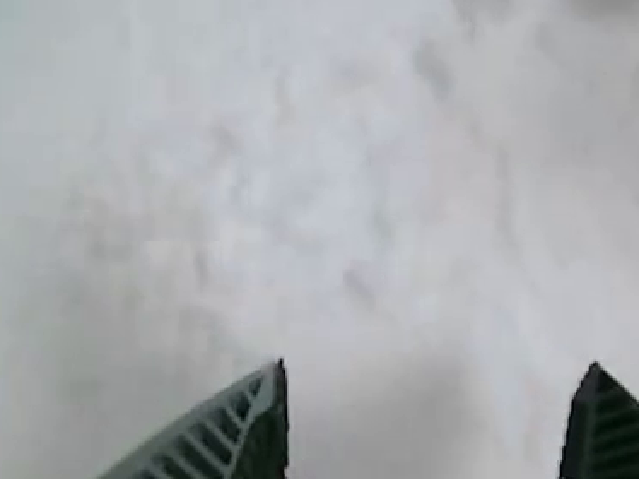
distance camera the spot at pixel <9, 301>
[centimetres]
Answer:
18.5 centimetres.
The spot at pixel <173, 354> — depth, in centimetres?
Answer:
17.0 centimetres.
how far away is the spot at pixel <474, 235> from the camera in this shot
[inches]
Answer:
6.2 inches.
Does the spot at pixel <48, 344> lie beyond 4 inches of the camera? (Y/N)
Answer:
Y.
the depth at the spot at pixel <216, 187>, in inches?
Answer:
7.0 inches.
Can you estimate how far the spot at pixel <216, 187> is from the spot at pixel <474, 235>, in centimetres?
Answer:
5.9 centimetres.
